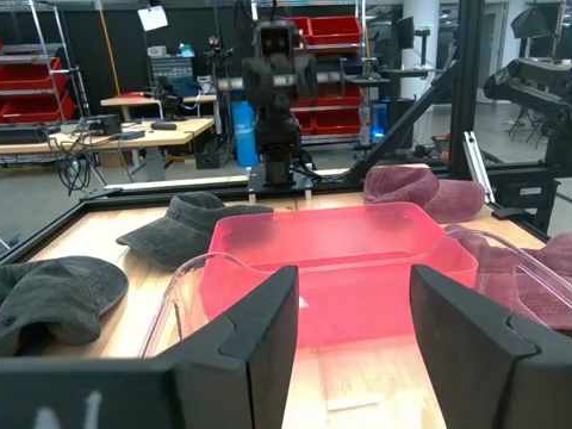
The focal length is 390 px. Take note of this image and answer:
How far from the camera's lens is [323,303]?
337 millimetres

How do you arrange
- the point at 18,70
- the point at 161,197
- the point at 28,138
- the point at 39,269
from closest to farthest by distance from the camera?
1. the point at 39,269
2. the point at 161,197
3. the point at 28,138
4. the point at 18,70

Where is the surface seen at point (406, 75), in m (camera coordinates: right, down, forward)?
(1.088, -1.247, 3.379)

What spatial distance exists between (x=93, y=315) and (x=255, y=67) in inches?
13.87

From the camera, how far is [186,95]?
363.7 centimetres

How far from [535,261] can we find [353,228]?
0.665ft

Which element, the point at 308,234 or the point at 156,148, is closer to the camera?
the point at 308,234

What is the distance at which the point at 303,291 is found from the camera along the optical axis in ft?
1.083

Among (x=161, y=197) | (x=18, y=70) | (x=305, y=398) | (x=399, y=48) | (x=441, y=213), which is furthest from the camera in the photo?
(x=18, y=70)

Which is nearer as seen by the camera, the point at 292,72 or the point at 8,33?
the point at 292,72

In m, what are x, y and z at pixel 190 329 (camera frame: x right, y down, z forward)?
(-0.095, 0.115, 0.393)

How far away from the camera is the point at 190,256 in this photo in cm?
53.1

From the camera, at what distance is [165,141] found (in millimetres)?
1927

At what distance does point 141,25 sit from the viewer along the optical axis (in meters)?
3.906

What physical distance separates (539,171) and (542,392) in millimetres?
873

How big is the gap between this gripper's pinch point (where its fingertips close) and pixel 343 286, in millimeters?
231

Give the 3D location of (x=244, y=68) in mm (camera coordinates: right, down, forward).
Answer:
(-54, -197, 529)

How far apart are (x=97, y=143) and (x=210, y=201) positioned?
4.932ft

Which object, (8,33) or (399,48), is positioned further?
(8,33)

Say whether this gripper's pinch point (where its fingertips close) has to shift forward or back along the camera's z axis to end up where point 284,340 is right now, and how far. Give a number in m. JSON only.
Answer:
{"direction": "back", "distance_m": 0.023}

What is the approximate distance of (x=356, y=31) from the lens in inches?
139.85

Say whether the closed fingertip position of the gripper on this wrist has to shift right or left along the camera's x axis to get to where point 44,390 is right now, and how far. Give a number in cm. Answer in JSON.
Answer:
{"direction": "left", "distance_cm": 4.2}

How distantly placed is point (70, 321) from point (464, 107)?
706 mm

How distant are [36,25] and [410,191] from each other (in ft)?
15.009

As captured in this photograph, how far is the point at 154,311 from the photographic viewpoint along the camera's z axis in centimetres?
44.1

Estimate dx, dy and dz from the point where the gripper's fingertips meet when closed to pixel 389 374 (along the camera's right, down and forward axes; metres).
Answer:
(0.067, 0.116, 0.210)

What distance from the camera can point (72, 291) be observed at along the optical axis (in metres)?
0.384
